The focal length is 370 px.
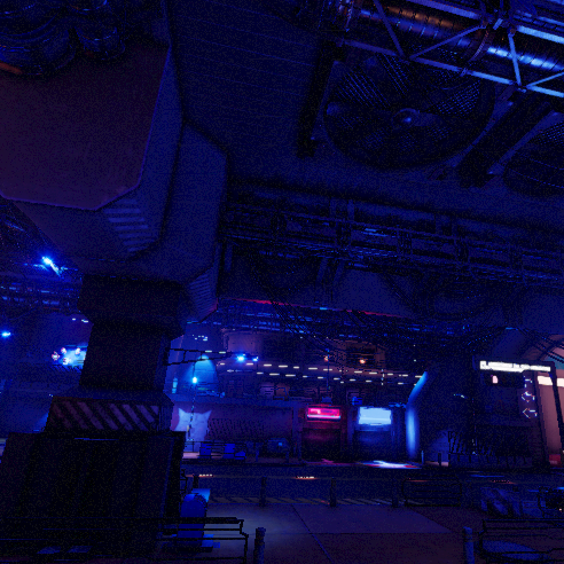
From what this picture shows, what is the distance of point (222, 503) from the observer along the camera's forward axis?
14510 mm

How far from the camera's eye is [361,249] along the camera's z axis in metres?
13.8

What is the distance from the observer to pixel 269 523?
12.1m

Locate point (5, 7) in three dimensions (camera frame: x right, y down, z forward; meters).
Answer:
(-5.28, -5.26, 7.66)

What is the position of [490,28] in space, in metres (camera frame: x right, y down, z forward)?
(3.71, -4.51, 6.40)

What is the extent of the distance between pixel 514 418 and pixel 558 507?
2000 centimetres

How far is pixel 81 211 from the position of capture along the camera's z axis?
327 inches

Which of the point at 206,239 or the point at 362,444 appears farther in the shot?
the point at 362,444

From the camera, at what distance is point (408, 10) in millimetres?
6345

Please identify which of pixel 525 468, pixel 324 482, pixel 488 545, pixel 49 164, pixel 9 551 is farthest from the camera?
pixel 525 468

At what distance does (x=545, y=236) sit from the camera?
17051mm

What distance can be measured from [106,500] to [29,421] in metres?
34.5

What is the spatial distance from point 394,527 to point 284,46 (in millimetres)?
15221

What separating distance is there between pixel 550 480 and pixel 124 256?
3203cm

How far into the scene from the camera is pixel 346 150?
12.2 meters

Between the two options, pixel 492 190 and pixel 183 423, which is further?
pixel 183 423

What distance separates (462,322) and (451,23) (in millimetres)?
14631

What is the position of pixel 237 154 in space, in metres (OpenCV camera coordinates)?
(-1.61, -4.80, 14.16)

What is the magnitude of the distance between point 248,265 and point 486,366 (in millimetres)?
14608

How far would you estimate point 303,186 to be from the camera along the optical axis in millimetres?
15674

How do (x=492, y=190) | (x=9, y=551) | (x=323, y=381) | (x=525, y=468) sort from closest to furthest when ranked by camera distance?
(x=9, y=551), (x=492, y=190), (x=525, y=468), (x=323, y=381)

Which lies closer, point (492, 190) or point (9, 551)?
point (9, 551)

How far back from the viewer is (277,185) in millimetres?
15767
